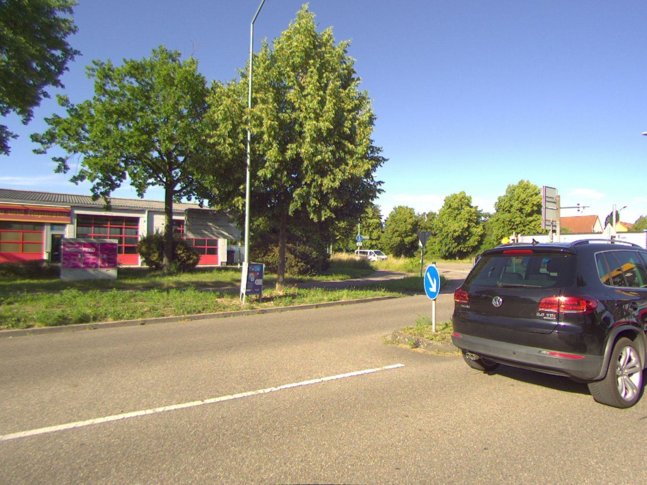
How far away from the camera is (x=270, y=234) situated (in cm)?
2272

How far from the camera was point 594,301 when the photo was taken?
3.92 metres

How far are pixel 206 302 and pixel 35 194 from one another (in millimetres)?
23451

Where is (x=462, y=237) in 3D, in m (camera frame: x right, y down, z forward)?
(24.14, -0.85, 69.15)

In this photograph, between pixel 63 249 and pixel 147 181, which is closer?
pixel 63 249

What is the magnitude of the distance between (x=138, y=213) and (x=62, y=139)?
1269cm

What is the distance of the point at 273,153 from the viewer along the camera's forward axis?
1174 centimetres

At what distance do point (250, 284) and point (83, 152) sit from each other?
10.2 meters

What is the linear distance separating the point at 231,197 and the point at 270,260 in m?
10.2

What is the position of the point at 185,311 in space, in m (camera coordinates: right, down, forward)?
(-3.50, 1.67, 10.04)

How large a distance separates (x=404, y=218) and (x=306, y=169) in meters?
68.9

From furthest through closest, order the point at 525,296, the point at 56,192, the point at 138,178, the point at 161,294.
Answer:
the point at 56,192
the point at 138,178
the point at 161,294
the point at 525,296

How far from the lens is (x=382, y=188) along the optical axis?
13552 mm

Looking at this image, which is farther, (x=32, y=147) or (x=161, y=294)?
(x=32, y=147)

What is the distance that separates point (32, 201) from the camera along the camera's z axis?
999 inches

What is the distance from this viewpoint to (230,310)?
10.5 m

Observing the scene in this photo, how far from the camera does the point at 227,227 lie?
23.2 m

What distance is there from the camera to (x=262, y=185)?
1267 centimetres

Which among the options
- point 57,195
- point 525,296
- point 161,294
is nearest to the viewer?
point 525,296

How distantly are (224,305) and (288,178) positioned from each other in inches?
168

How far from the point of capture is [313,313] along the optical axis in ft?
33.8

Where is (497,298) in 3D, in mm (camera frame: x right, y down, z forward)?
(1897, 585, 4346)

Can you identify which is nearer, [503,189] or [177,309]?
[177,309]
